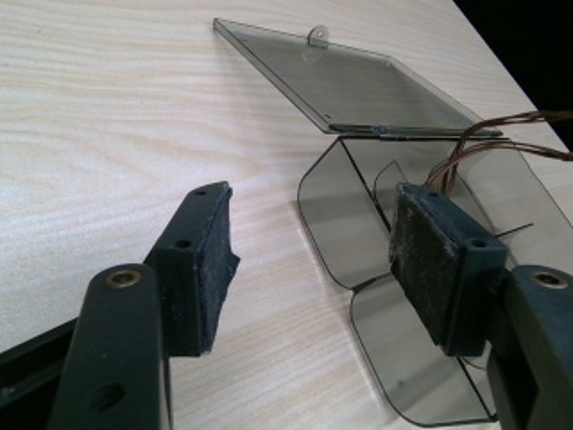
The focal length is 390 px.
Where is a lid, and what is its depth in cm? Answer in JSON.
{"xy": [346, 79], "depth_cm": 29.0}
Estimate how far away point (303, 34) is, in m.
0.297
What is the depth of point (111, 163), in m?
0.158
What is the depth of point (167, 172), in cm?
17.0
